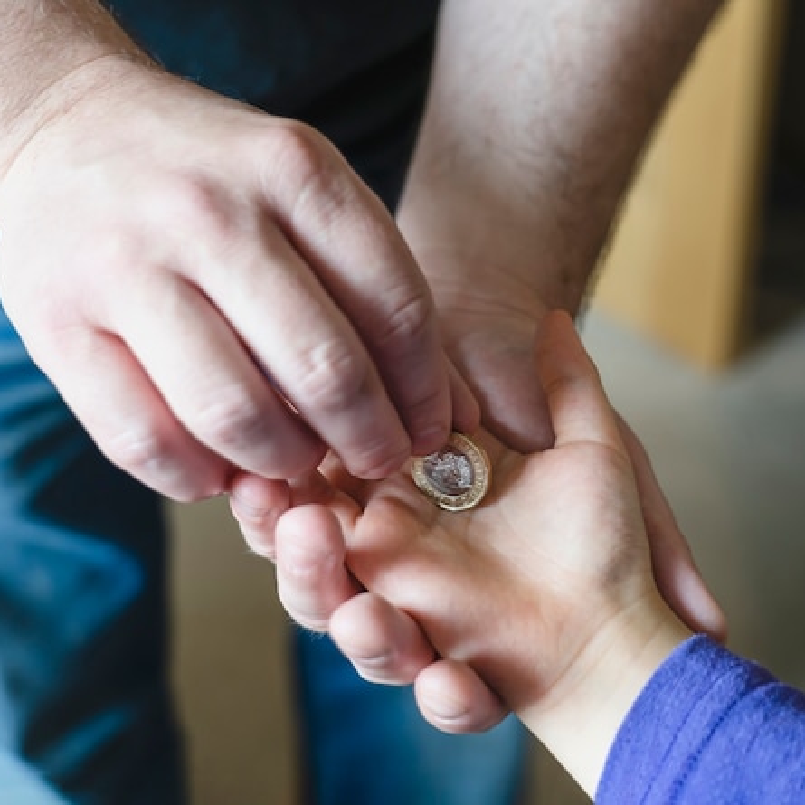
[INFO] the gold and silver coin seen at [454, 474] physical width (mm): 23
